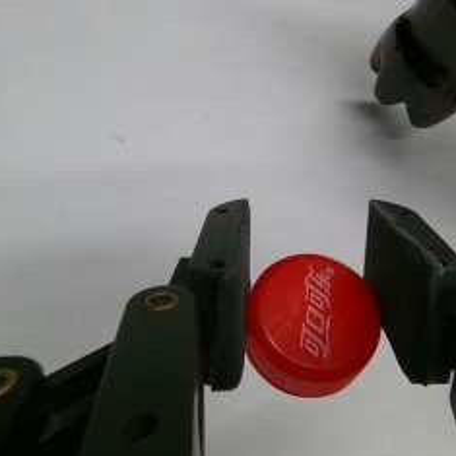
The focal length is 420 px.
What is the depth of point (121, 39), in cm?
20.6
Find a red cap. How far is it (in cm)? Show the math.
Pixel: (311, 323)
Edges: (312, 255), (312, 396)
Apparent span = 396 - 255 = 141 px
Real span ≈ 3.1 cm
Distance from the camera = focal length · real span / apparent span = 420 · 3.1 / 141 = 9.2 cm
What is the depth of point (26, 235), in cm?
15.1
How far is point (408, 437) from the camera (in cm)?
19.1
